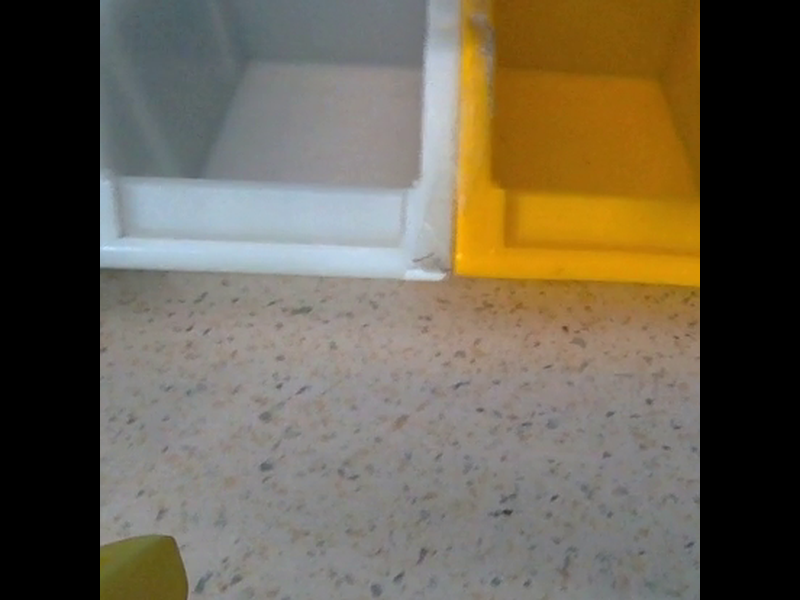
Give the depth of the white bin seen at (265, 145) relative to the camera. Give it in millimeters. 258 mm
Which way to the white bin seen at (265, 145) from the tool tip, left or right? Left
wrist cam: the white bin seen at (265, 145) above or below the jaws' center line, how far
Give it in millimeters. Up: 43 mm
